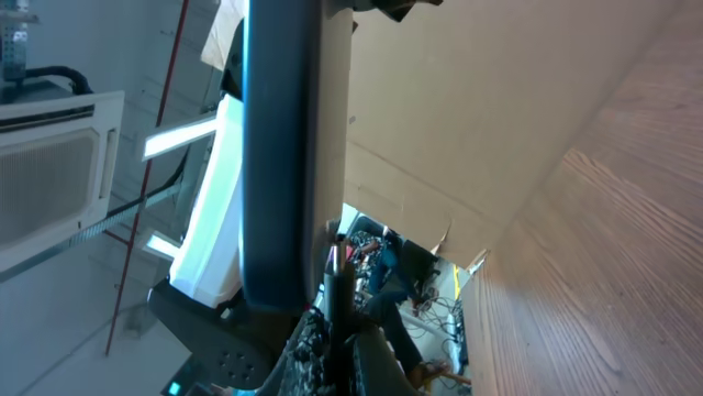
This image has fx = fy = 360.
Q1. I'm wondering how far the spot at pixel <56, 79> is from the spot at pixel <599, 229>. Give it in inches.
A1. 107 inches.

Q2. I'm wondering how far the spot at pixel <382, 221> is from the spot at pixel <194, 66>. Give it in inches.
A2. 129 inches.

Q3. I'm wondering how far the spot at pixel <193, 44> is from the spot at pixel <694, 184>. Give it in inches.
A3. 148 inches.

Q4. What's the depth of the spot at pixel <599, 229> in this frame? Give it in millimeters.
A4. 535 millimeters.

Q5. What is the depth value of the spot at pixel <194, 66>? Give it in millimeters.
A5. 3454 millimeters.

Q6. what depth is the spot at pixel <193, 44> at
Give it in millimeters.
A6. 3352 millimeters.

